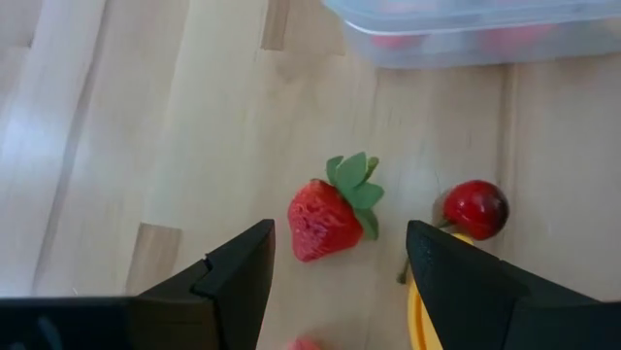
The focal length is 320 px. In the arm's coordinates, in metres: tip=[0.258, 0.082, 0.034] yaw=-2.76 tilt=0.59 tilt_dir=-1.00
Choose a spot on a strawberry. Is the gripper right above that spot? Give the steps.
Strawberry: pixel (331, 215)
Spot straight below the gripper: (343, 235)
Gap right in the image ≈ -0.005 m
Gap up in the image ≈ 0.007 m
Image right, in the arm's axes = (cos(yaw), sin(yaw)) = (cos(-2.76), sin(-2.76)) = (-0.928, -0.372)
Image up, in the arm's axes = (-sin(yaw), cos(yaw)) = (0.372, -0.928)
Move = gap right * image right + gap up * image up = -0.005 * (-0.928, -0.372) + 0.007 * (0.372, -0.928) = (0.007, -0.005) m
New position = tip + move = (0.258, 0.082) + (0.007, -0.005) = (0.265, 0.077) m
Length of the move = sqrt(0.007^2 + (-0.005)^2) = 0.009 m
Lined up (within 0.02 m)? 0.009 < 0.02, so yes
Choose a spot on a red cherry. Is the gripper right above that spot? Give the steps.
Red cherry: pixel (475, 208)
Spot straight below the gripper: (343, 235)
Gap right in the image ≈ 0.053 m
Gap up in the image ≈ 0.010 m
Image right, in the arm's axes = (cos(yaw), sin(yaw)) = (cos(-2.76), sin(-2.76)) = (-0.928, -0.372)
Image up, in the arm's axes = (-sin(yaw), cos(yaw)) = (0.372, -0.928)
Move = gap right * image right + gap up * image up = 0.053 * (-0.928, -0.372) + 0.010 * (0.372, -0.928) = (-0.045, -0.029) m
New position = tip + move = (0.258, 0.082) + (-0.045, -0.029) = (0.213, 0.053) m
Length of the move = sqrt((-0.045)^2 + (-0.029)^2) = 0.054 m
Lined up (within 0.02 m)? 0.054 >= 0.02, so no
